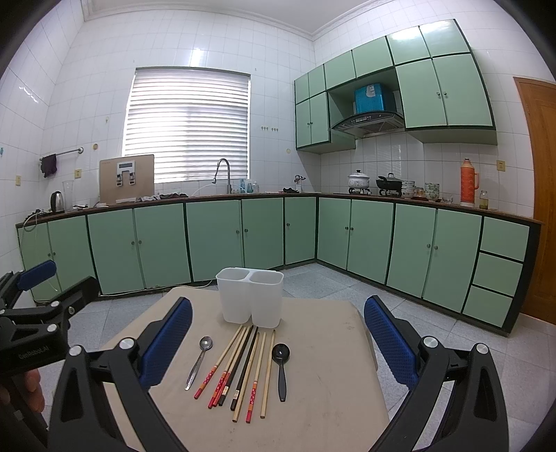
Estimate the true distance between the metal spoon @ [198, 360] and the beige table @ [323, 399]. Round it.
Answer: About 24 cm.
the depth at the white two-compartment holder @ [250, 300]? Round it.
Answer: About 46 cm.
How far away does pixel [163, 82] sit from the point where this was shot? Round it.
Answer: About 160 cm.
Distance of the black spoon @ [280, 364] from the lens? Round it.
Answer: About 34 cm.
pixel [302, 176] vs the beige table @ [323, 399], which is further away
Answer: Pixel [302, 176].
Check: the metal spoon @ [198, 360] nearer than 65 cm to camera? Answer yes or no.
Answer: Yes.
